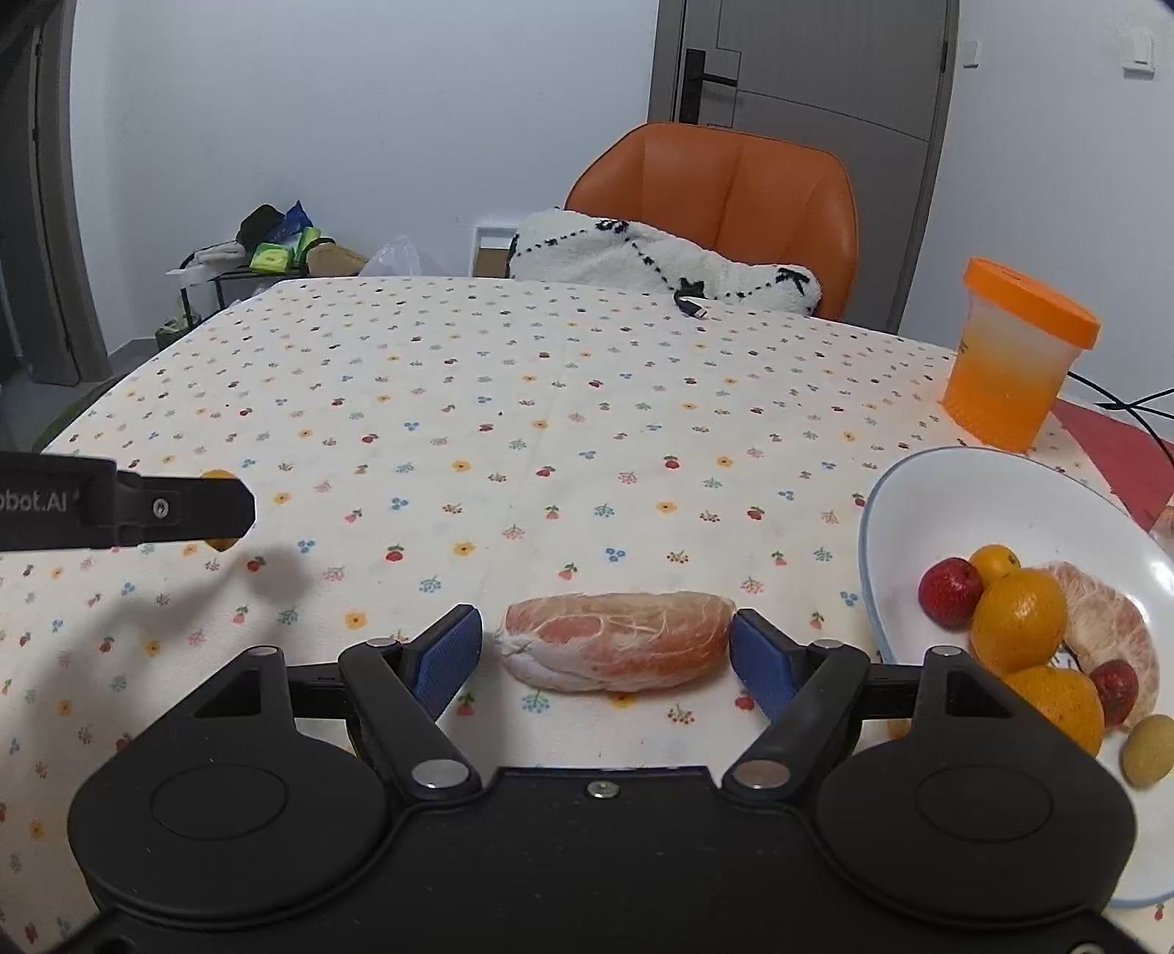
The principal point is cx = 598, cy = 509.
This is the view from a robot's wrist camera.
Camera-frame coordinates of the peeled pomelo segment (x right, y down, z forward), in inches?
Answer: (0.1, 1.5, 5.1)
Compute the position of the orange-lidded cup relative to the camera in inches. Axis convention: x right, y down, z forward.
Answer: (10.0, -3.2, 10.2)
